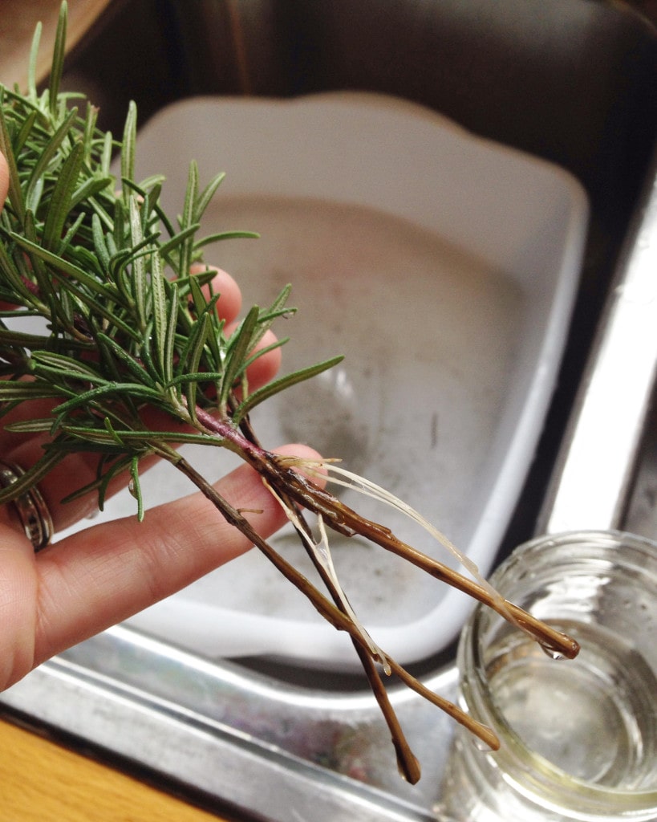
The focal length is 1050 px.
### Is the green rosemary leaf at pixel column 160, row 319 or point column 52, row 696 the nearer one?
green rosemary leaf at pixel column 160, row 319

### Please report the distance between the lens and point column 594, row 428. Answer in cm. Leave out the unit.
33.0

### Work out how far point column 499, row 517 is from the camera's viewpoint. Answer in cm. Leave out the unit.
33.3

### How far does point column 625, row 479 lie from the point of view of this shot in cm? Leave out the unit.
32.0

